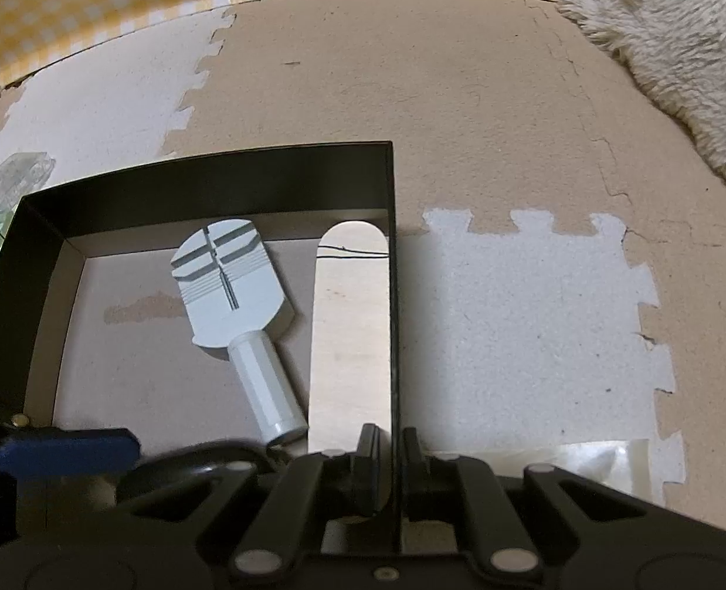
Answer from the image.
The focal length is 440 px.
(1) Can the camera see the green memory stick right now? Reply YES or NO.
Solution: NO.
